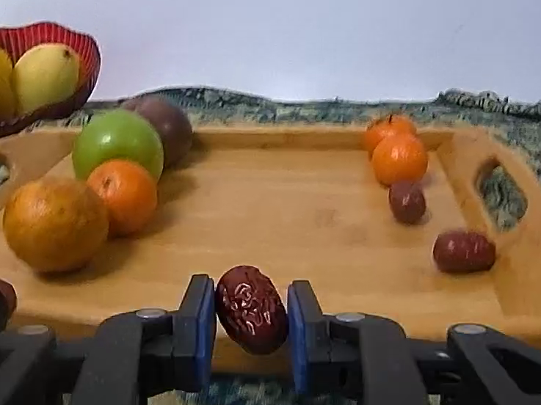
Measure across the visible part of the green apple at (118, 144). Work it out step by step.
Actual span ~ 5.5 cm
Endpoints: (74, 144), (161, 144)
Span in the image = 161 - 74 = 87 px
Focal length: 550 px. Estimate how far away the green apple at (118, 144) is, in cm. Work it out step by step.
Depth = focal length * actual span / span in the image = 550 * 5.5 / 87 = 34.8 cm
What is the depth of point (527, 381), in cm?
7.5
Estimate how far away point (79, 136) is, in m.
0.329
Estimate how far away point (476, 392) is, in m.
0.072
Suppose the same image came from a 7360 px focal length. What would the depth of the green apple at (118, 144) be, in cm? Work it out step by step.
Depth = focal length * actual span / span in the image = 7360 * 5.5 / 87 = 465.3 cm
